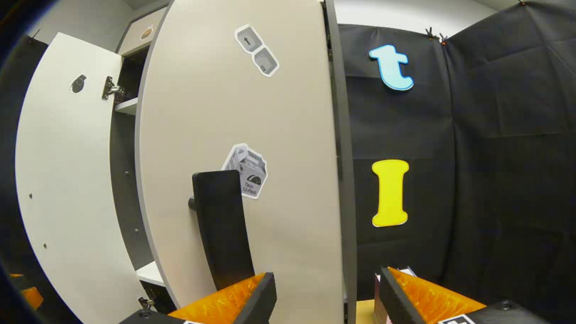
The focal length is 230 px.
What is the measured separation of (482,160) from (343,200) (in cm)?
82.5

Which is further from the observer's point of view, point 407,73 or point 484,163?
point 407,73

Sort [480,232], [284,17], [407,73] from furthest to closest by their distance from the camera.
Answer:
[407,73] → [480,232] → [284,17]

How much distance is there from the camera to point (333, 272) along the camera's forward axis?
0.311 m

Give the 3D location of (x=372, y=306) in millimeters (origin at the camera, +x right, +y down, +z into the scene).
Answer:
(280, 584, 619)

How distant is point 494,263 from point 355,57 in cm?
120.4

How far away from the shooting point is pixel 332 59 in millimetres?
322

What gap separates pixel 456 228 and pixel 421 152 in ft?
1.510

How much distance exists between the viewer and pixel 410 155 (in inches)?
34.93

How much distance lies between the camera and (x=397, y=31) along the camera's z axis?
3.031 feet

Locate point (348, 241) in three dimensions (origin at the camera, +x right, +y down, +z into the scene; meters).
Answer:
(0.088, 0.135, 0.314)

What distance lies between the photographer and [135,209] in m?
0.480

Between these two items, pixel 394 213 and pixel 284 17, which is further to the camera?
pixel 394 213

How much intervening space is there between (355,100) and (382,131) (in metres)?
0.192

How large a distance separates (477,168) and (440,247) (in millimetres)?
483

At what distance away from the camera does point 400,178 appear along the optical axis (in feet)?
2.913

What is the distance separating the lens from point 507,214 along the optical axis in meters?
0.541

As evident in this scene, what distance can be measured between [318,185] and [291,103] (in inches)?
5.23

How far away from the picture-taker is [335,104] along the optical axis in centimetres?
31.9

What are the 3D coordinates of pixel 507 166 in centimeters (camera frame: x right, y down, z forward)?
(81.8, 0.7, 56.7)

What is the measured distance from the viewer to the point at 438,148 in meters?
0.873

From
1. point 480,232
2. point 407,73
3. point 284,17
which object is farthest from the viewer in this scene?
point 407,73
